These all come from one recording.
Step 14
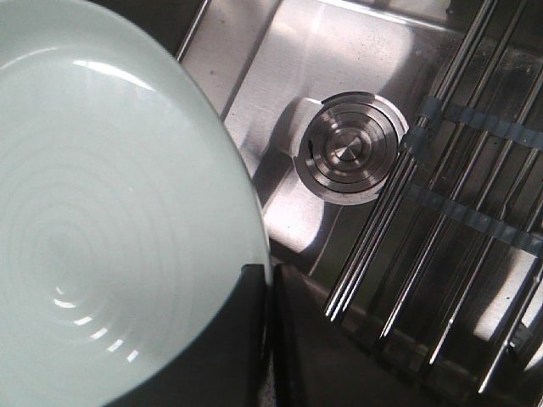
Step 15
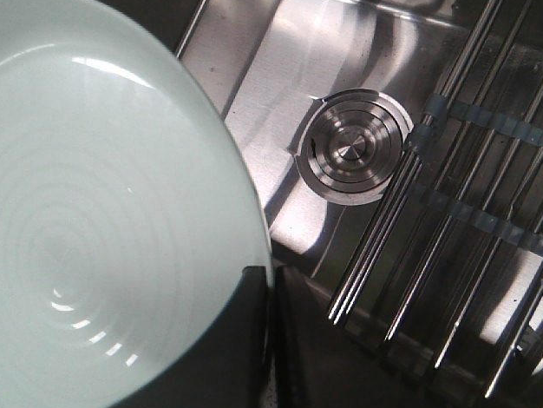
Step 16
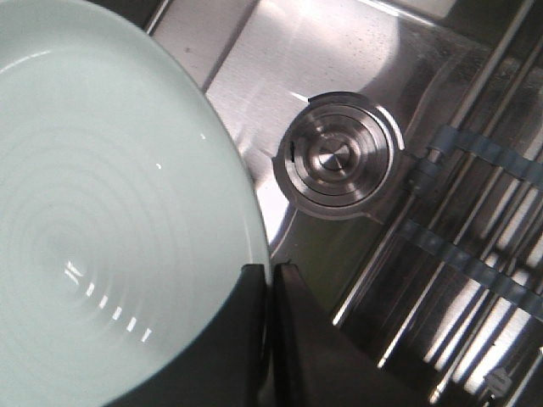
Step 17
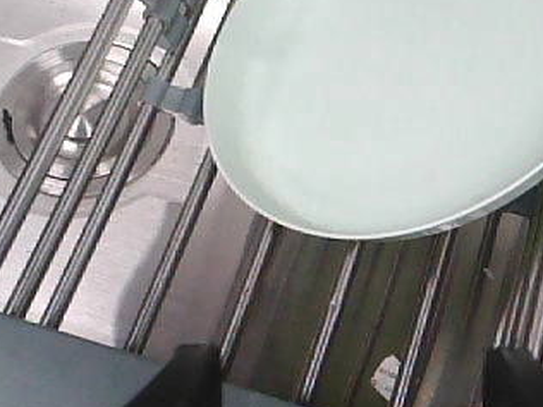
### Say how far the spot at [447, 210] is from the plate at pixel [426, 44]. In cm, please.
8.5

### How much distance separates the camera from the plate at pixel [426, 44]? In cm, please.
35.1

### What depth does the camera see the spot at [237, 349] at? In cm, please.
34.5

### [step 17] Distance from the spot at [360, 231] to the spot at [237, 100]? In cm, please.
9.8

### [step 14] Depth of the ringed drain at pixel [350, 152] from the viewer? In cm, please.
49.9

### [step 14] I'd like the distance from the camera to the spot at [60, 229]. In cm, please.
15.0

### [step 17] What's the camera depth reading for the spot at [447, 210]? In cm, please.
30.2

